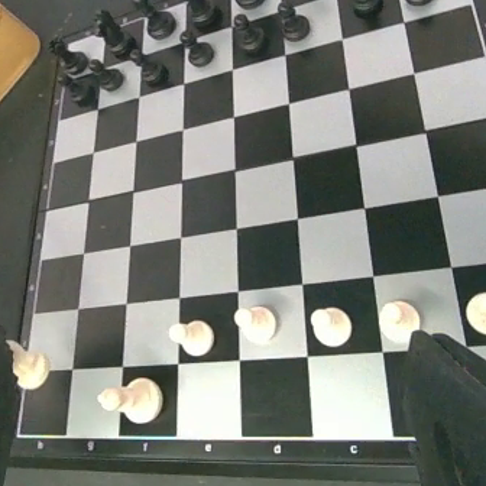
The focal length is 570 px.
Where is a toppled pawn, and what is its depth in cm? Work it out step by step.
Position in the image: (201, 52)
Endpoints: (180, 34), (209, 63)
Span in the image = √((209 - 180)² + (63 - 34)²) = 41 px
True span ≈ 2.4 cm
Distance from the camera = focal length × true span / span in the image = 570 × 2.4 / 41 = 33.4 cm
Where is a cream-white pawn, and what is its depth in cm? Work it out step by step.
Position in the image: (139, 399)
Endpoints: (113, 410), (161, 394)
Span in the image = √((161 - 113)² + (410 - 394)²) = 51 px
True span ≈ 2.3 cm
Distance from the camera = focal length × true span / span in the image = 570 × 2.3 / 51 = 25.7 cm
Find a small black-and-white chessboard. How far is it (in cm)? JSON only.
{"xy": [352, 171], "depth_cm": 26.7}
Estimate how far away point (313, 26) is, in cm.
31.1
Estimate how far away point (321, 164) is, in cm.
27.6
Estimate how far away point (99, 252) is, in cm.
31.8
